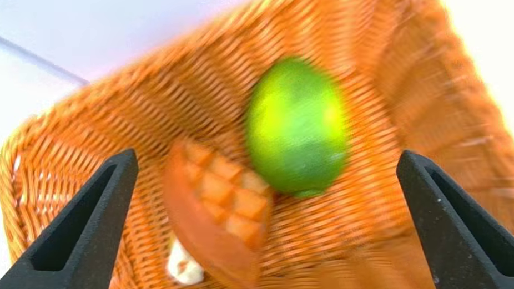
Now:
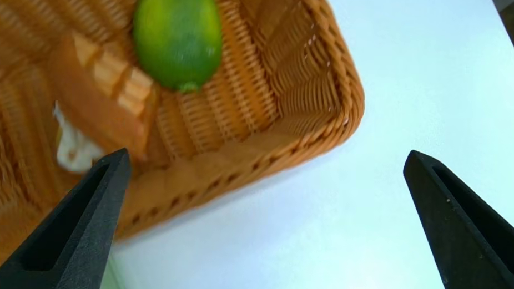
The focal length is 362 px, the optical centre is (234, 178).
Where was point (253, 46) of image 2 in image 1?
[393, 129]
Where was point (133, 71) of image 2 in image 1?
[246, 177]
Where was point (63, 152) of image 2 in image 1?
[173, 263]
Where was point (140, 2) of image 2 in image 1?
[253, 103]
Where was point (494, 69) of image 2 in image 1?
out of view
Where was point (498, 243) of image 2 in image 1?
on the gripper
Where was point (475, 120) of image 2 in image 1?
out of view
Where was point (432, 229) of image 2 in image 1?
on the gripper
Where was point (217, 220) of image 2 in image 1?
out of view
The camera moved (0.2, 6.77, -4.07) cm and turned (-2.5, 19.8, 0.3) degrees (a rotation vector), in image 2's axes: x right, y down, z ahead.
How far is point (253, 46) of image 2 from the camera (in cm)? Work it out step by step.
Match in image 1: (393, 129)
Lens distortion: small
Without the rotation = (393, 129) rotated by (2.5, -19.8, -0.3) degrees = (259, 117)
Disparity in y = 117 - 46 = 71 px
Pixels from centre = 117 - 178 = -61 px
Depth = (focal length · move down - pixels from centre · move ahead) / disparity = (362 · 6.77 - (-61) · (-4.07)) / 71 = (2450.74 - 248.27) / 71 = 2202.47 / 71 = 31.0 cm
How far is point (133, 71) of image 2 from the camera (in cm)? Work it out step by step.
Match in image 1: (246, 177)
Lens distortion: small
Without the rotation = (246, 177) rotated by (2.5, -19.8, -0.3) degrees = (117, 161)
Disparity in y = 161 - 71 = 90 px
Pixels from centre = 161 - 178 = -17 px
Depth = (focal length · move down - pixels from centre · move ahead) / disparity = (362 · 6.77 - (-17) · (-4.07)) / 90 = (2450.74 - 69.19) / 90 = 2381.55 / 90 = 26.5 cm
